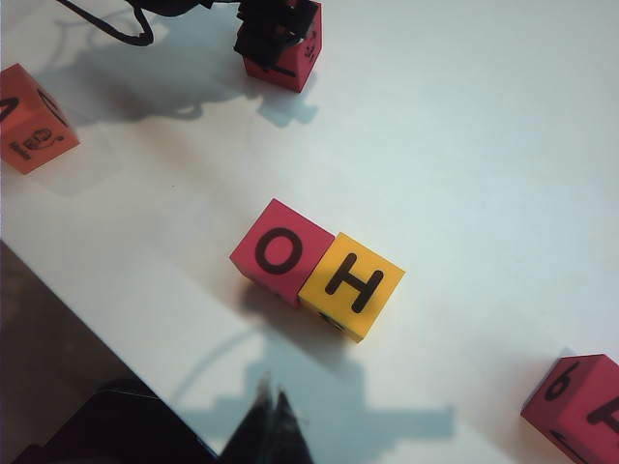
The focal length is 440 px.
Seen from the camera, the table at pixel [464, 145] lies at a depth of 36.4 cm.
In this image, the depth of the spot at pixel [221, 120] is roughly 37.5 cm.
Comparing the spot at pixel [602, 402] with the spot at pixel [209, 29], the nearer to the camera is the spot at pixel [602, 402].
The distance of the spot at pixel [136, 200] from the table at pixel [464, 145] is about 27.0 cm.
In camera coordinates, the spot at pixel [321, 171] has a depth of 35.9 cm.
The spot at pixel [136, 200] is at a depth of 35.3 cm.
A string stretched from the spot at pixel [541, 212] to the spot at pixel [321, 171] would measure 17.5 cm.
